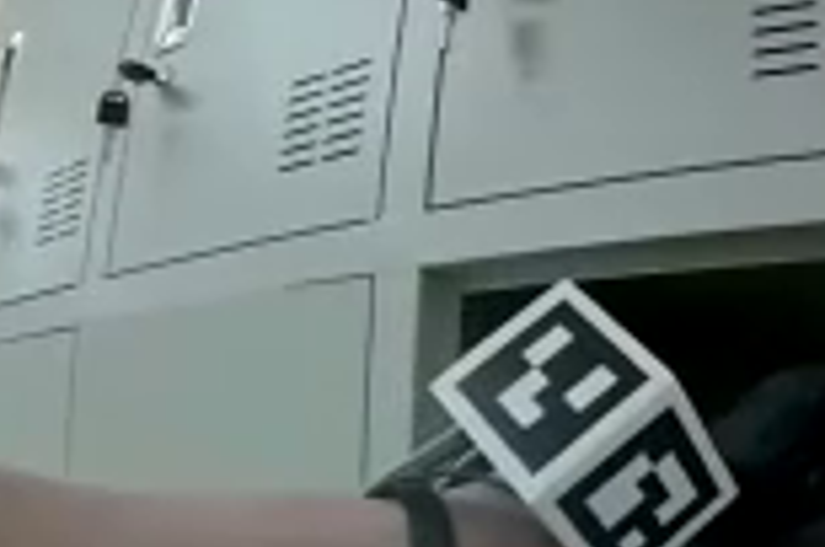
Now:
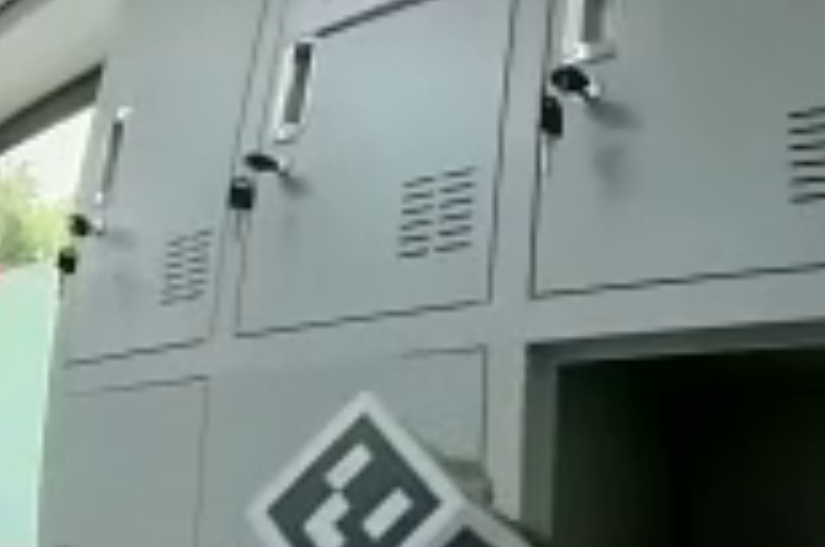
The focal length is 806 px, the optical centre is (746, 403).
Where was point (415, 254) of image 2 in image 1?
[299, 166]
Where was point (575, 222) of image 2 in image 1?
[483, 116]
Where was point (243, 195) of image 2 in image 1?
[116, 111]
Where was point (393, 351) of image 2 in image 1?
[274, 283]
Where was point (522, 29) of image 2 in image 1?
out of view
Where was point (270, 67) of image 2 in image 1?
out of view
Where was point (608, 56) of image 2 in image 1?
out of view
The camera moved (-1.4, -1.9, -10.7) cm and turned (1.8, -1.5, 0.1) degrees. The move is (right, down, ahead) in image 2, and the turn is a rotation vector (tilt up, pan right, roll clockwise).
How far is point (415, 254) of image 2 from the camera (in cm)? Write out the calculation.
In image 1: (299, 166)
Lens distortion: too large to triangulate
Depth ~ 54.1 cm
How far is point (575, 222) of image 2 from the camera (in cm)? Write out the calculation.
In image 1: (483, 116)
Lens distortion: too large to triangulate
Depth ~ 50.4 cm
